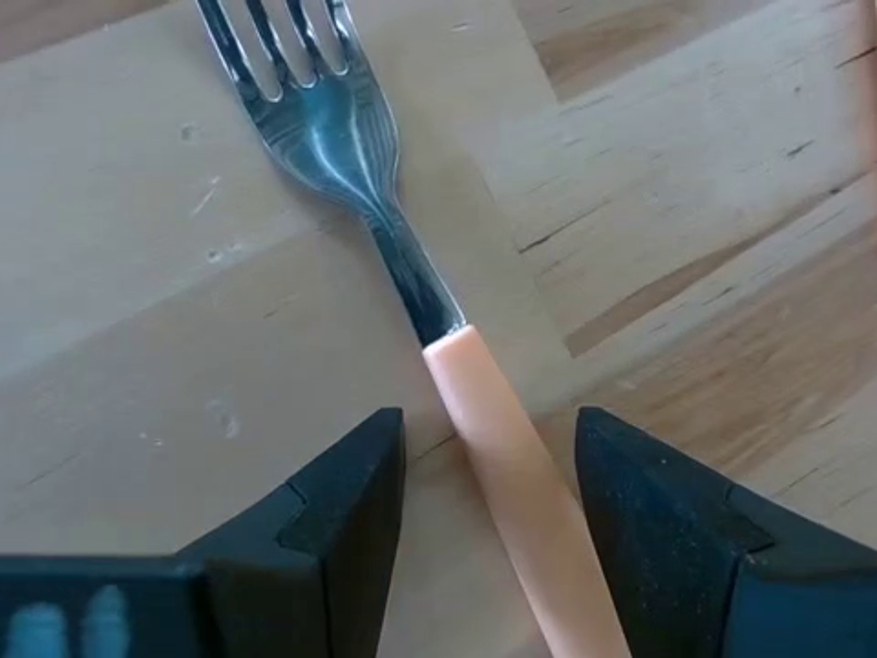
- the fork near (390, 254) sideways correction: left 19 mm
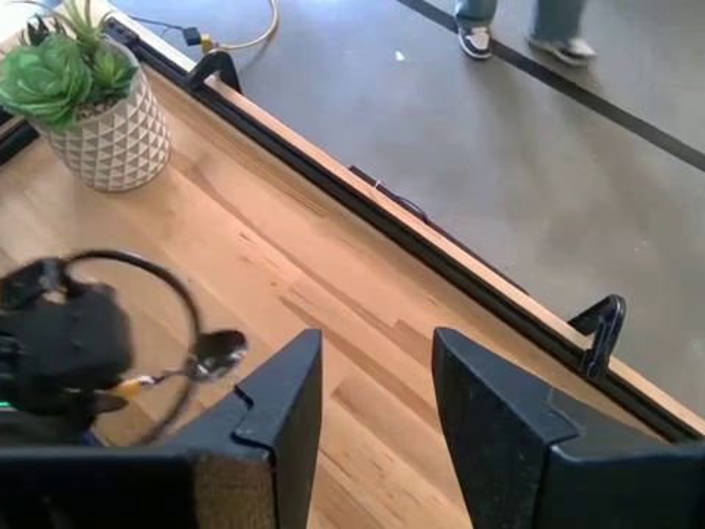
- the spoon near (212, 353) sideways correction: left 119 mm
